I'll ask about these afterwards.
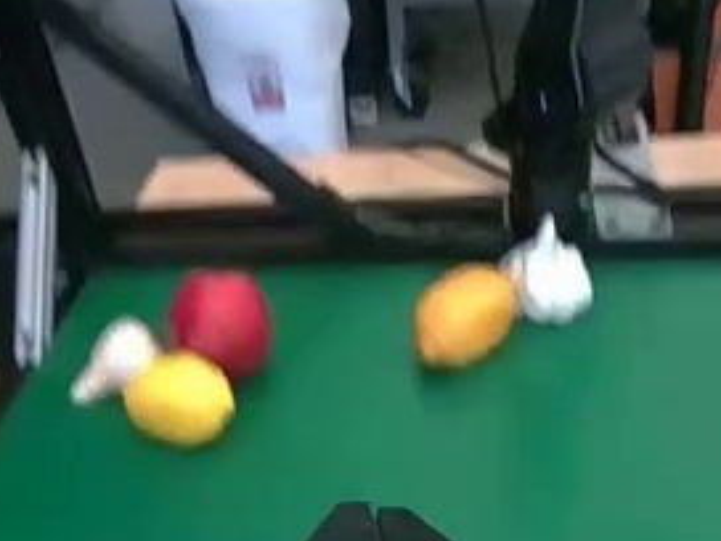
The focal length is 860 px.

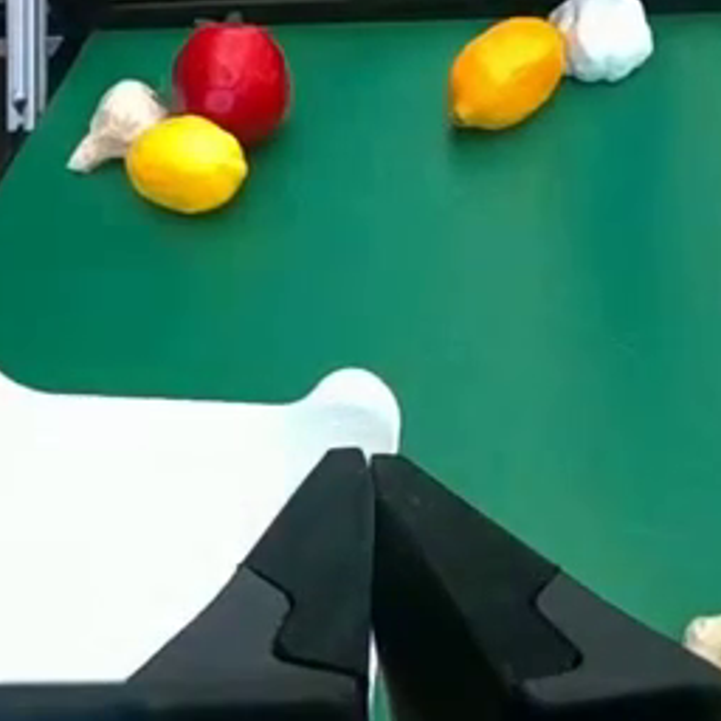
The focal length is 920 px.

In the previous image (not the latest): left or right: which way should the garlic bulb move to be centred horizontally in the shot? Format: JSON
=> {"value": "right"}
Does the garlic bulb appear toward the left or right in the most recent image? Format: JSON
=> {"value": "left"}
